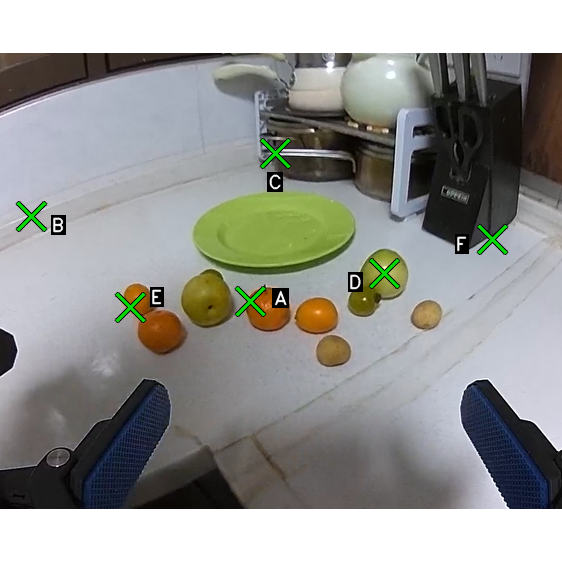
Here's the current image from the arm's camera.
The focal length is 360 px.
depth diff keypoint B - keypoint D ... 22.1 cm
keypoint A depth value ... 33.1 cm
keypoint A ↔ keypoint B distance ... 53.4 cm
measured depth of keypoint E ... 35.7 cm
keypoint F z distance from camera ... 45.2 cm
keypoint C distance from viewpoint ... 59.5 cm
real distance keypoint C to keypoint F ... 38.6 cm
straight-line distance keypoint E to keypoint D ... 26.7 cm
